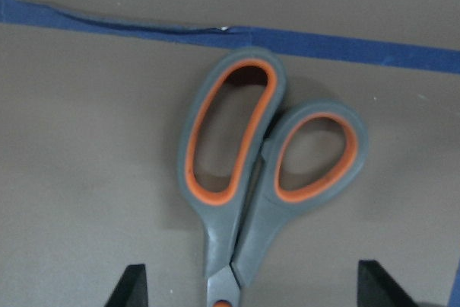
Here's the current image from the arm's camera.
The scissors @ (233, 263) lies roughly 0.8 centimeters from the fingertips.
